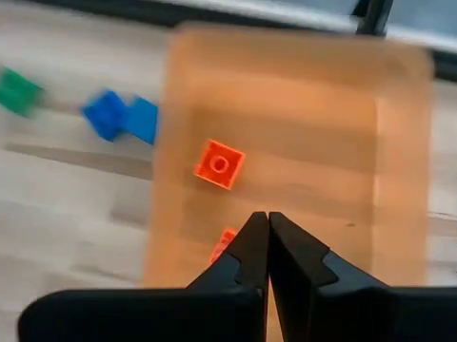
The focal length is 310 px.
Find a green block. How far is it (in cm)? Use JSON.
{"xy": [13, 91], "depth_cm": 26.4}
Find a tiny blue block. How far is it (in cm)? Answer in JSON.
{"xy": [105, 112], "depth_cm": 26.1}
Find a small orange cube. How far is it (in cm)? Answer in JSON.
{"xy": [219, 165], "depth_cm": 25.5}
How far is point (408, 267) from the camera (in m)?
0.265
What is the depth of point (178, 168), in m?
0.275
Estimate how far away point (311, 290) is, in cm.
6.1
